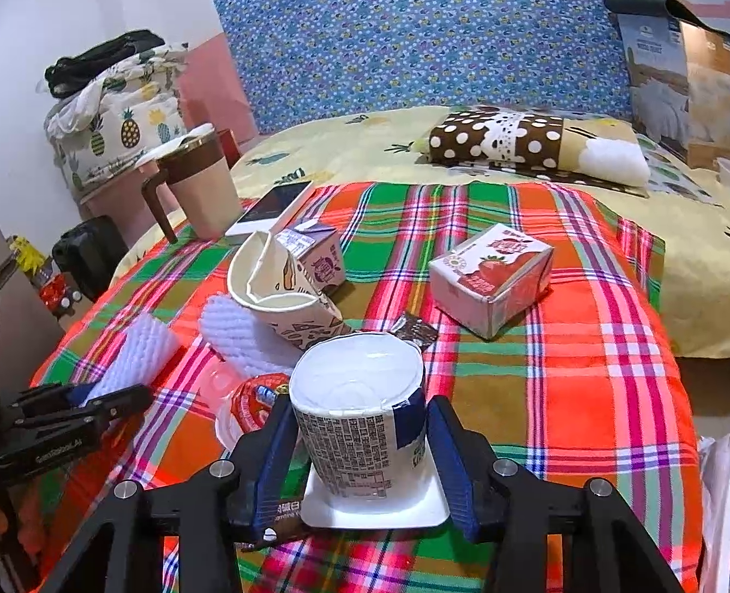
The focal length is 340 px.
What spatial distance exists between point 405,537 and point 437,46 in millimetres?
1395

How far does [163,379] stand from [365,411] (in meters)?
0.201

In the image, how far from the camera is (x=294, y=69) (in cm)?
116.4

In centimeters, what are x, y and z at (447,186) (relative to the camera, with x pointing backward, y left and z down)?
(-34.3, -8.8, -11.9)

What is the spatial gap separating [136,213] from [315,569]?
1.215 meters

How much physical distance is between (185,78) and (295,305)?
67.96 inches

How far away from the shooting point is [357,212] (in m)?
0.348

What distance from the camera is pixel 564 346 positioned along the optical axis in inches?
6.83

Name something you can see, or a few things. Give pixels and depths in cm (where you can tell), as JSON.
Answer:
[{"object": "upturned yogurt cup", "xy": [361, 423], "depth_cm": 9.7}, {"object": "strawberry carton", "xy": [492, 279], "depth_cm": 18.7}, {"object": "purple milk carton", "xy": [321, 257], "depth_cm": 23.2}, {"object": "clear jelly cup", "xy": [252, 404]}, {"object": "dotted pillow", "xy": [503, 137], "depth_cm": 57.7}, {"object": "crumpled paper cup", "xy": [280, 292]}]

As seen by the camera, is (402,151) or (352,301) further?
(402,151)

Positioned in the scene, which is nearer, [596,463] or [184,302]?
[596,463]

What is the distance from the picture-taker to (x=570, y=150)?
511 millimetres

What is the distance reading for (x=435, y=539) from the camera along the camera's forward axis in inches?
4.52

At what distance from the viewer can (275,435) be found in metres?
0.090

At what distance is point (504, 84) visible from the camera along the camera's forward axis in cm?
101.9

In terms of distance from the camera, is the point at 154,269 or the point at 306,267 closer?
the point at 306,267

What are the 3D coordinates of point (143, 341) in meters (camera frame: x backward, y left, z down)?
(-0.210, 0.164, 0.030)

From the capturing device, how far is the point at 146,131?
0.818 meters
